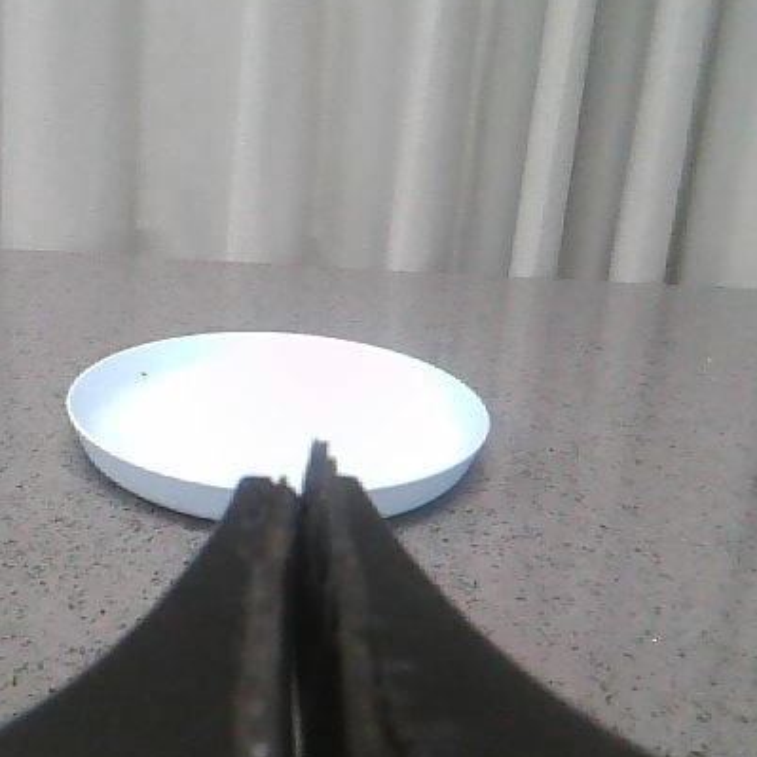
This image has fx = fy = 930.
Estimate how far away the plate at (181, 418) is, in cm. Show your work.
True span: about 17.6 cm
Edge pixels: (77, 428), (488, 420)
Span in pixels = sqrt((488 - 77)^2 + (428 - 420)^2) = 411 px
Depth = focal length * true span / span in pixels = 930 * 17.6 / 411 = 39.8 cm
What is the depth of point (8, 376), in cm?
47.5
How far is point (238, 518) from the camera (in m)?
0.106
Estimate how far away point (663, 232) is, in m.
0.769
